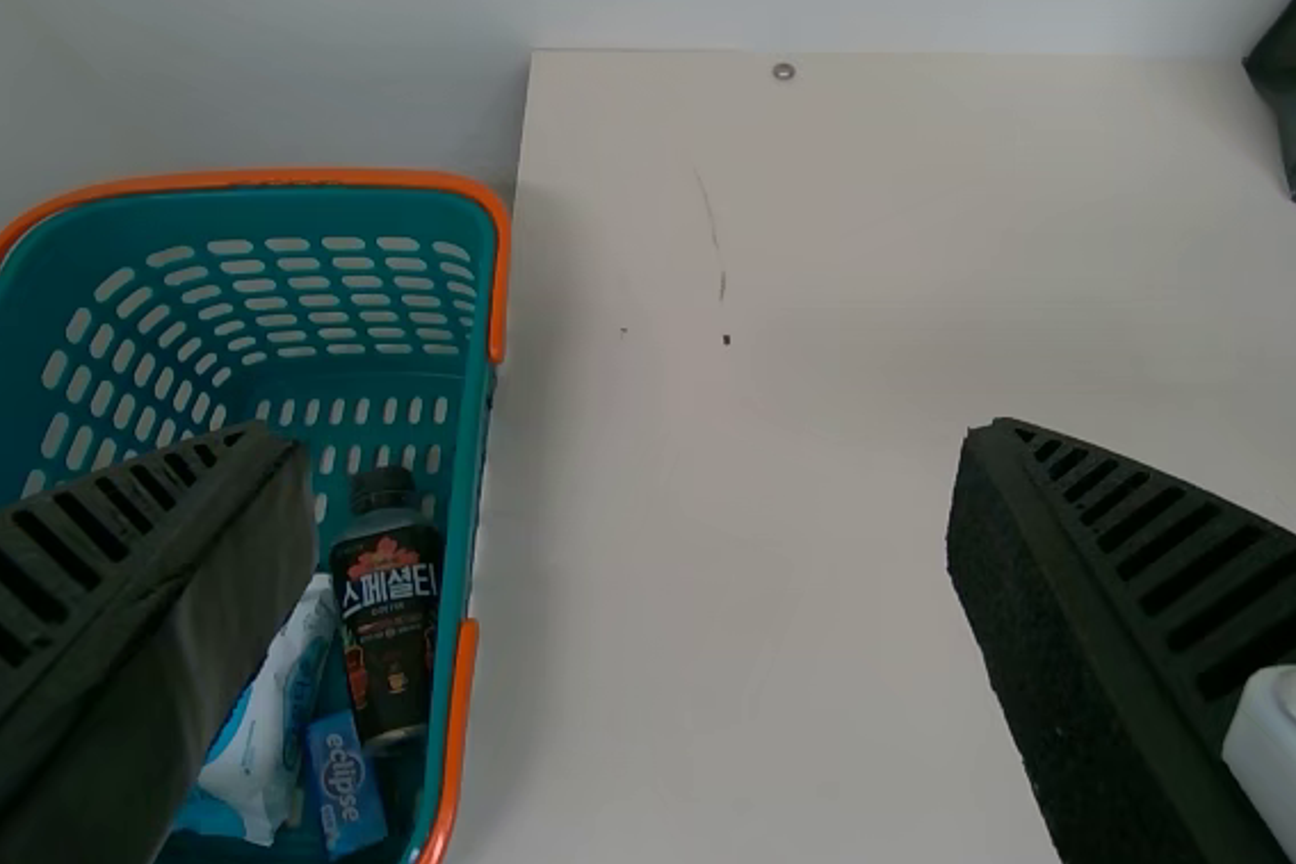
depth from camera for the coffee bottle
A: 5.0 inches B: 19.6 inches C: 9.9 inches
B

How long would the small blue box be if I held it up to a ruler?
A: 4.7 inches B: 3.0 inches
B

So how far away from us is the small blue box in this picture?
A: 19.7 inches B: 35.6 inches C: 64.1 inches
A

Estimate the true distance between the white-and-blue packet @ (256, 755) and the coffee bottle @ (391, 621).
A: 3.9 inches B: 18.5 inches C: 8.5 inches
A

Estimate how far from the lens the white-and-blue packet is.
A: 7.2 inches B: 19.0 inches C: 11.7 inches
B

